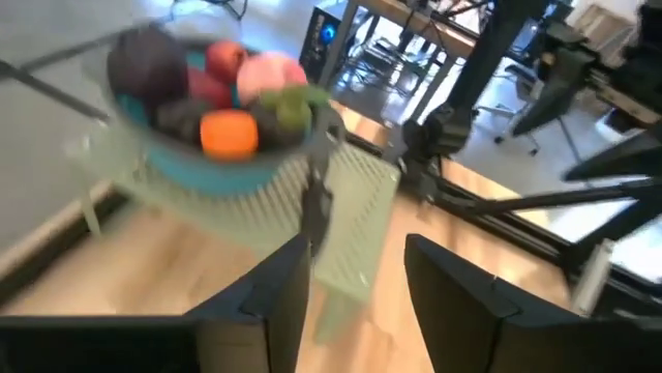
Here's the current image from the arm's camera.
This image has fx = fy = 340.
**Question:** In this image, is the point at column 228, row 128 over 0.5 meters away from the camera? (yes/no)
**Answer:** No

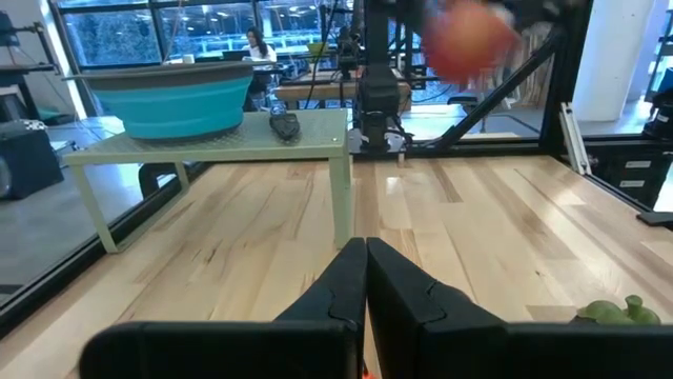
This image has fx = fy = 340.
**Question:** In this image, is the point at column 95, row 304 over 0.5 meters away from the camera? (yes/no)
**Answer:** No

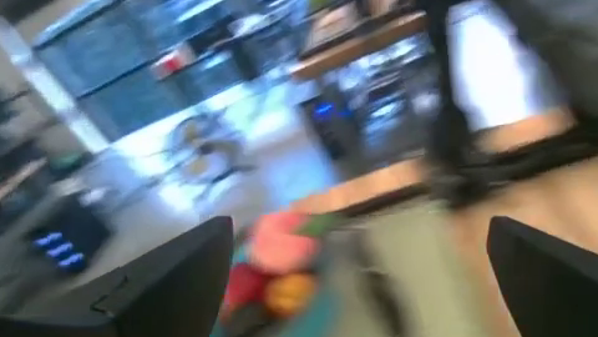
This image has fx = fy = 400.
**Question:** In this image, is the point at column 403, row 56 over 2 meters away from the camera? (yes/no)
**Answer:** Yes

